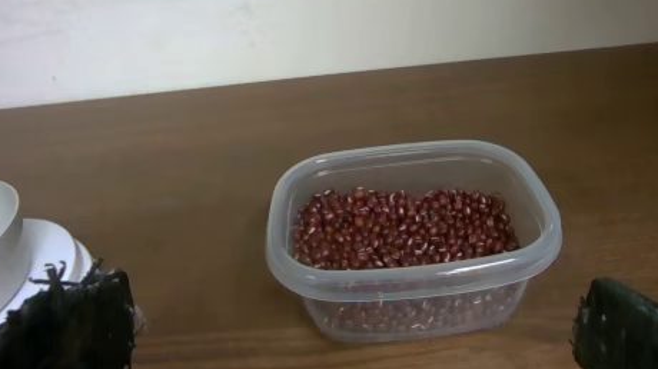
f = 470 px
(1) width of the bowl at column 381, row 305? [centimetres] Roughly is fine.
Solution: About 15 centimetres.
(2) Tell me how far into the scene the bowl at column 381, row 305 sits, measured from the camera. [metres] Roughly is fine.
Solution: The camera is 0.24 metres from the bowl at column 381, row 305.
